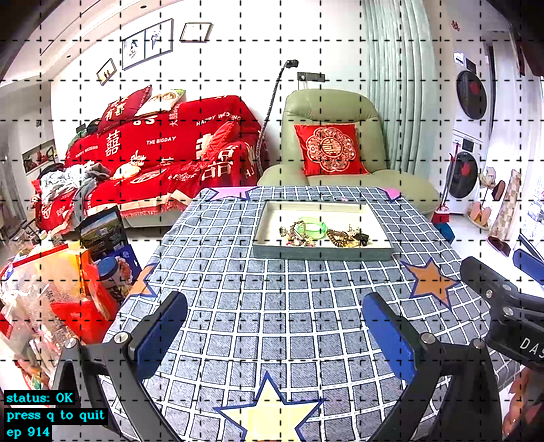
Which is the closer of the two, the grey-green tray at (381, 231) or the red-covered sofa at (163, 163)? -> The grey-green tray
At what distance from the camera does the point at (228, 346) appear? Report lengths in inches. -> 10.3in
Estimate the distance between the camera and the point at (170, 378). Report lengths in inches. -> 8.2in
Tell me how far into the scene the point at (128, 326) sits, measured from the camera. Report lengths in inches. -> 10.4in
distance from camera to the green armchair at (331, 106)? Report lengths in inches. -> 49.6in
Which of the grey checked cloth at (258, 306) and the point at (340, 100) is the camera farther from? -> The point at (340, 100)
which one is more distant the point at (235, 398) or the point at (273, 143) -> The point at (273, 143)
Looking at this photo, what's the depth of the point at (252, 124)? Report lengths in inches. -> 62.9in
